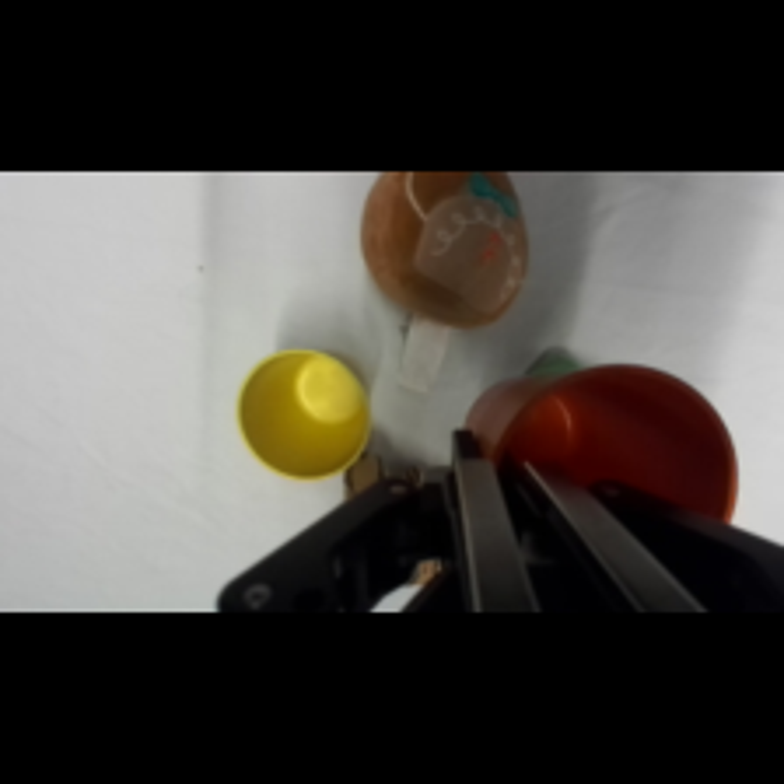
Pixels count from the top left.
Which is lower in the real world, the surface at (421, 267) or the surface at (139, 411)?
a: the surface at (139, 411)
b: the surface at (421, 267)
a
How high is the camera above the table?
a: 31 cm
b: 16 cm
a
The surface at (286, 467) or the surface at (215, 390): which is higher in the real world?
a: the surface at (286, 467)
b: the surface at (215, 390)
a
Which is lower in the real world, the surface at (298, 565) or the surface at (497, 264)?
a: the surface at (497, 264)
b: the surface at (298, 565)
a
